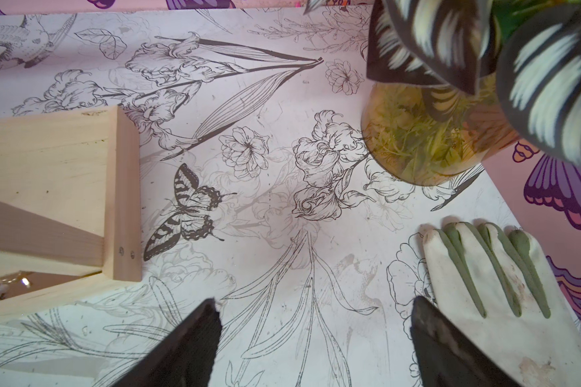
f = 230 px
| sideways alignment to the white glove near [502, 298] | 18.4 cm to the right |
| camera range to the white glove near [502, 298] | 22.0 cm |
